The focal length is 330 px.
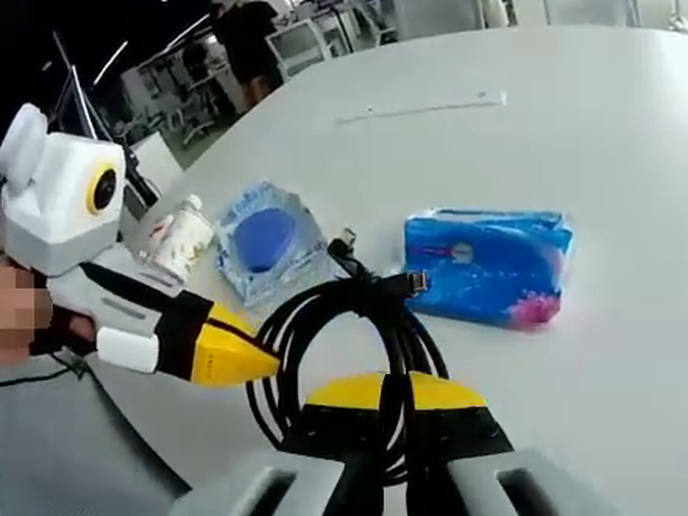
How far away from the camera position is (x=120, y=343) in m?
0.12

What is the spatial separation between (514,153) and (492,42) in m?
0.54

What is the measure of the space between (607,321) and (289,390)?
208mm

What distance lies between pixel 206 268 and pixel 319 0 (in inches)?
146.41

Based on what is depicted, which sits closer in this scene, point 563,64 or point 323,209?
point 323,209

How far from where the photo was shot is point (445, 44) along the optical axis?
72.8 cm

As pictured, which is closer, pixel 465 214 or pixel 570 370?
pixel 570 370

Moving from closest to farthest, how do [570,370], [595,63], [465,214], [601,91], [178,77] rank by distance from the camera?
1. [570,370]
2. [465,214]
3. [601,91]
4. [595,63]
5. [178,77]

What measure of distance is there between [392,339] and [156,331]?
11.2 centimetres

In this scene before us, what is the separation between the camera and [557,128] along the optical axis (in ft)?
1.05

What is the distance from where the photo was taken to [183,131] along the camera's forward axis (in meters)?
4.28

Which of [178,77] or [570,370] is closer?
[570,370]

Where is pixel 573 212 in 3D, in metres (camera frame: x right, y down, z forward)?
(0.201, -0.037, 0.238)

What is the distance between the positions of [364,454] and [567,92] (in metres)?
0.54

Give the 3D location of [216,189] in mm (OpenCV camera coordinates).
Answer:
(-246, -124, 584)

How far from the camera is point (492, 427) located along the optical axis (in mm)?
68

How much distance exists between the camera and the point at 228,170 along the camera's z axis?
622 mm

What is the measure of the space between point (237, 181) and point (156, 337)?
470 mm

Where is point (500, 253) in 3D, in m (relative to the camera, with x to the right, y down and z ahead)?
(0.116, -0.002, 0.226)

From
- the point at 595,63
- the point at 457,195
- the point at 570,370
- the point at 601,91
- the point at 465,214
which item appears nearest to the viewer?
the point at 570,370

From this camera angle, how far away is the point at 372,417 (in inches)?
3.16

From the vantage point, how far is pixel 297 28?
2.31 meters

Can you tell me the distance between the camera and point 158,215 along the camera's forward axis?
64.3 centimetres
